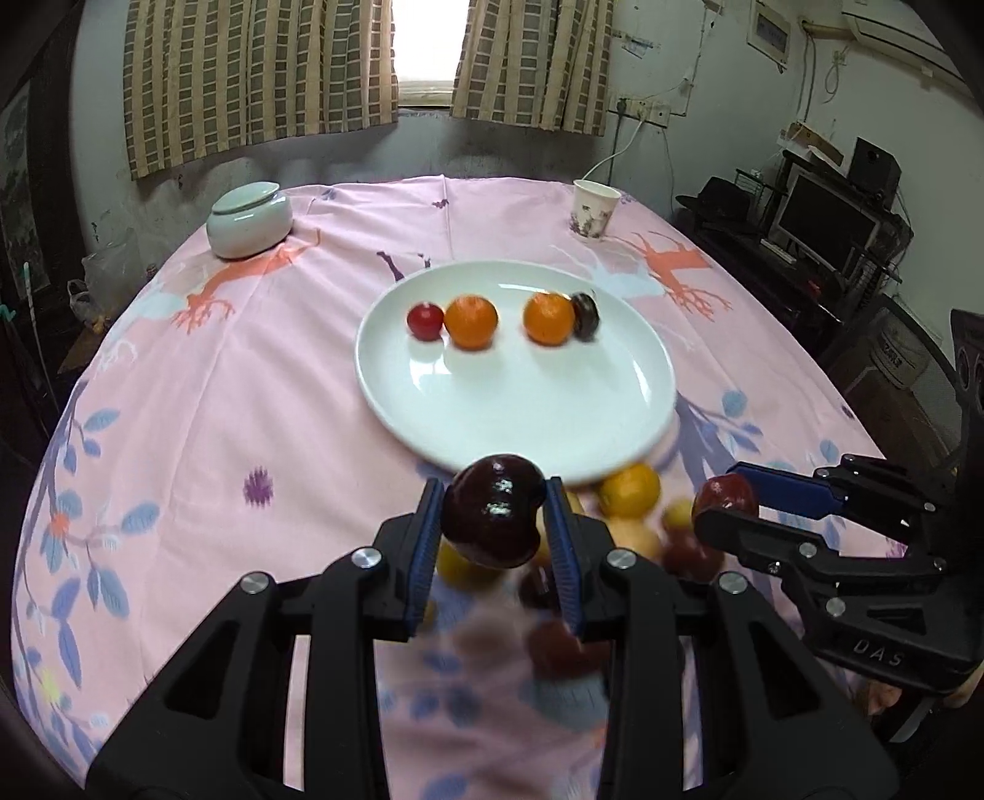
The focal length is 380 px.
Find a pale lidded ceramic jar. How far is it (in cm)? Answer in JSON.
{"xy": [249, 217], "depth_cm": 39.6}
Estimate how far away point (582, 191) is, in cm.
47.0
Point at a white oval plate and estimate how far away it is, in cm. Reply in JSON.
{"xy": [518, 419], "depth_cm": 27.4}
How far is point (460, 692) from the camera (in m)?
0.15
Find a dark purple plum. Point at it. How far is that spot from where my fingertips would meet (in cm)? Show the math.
Where the fingertips would meet: at (492, 489), depth ~ 13.1 cm
Dark purple plum: at (492, 509), depth ~ 10.1 cm
Forward = object depth - fingertip depth = 10.1 - 13.1 = -3.0 cm
Right of the fingertips ~ 0.0 cm
Down from the fingertips ~ -0.2 cm
Total distance = sqrt(forward**2 + right**2 + down**2) = sqrt((-3.0)**2 + 0.0**2 + (-0.2)**2) = 3.0 cm
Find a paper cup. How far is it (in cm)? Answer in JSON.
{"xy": [594, 203], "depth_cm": 47.4}
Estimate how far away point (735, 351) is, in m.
0.37
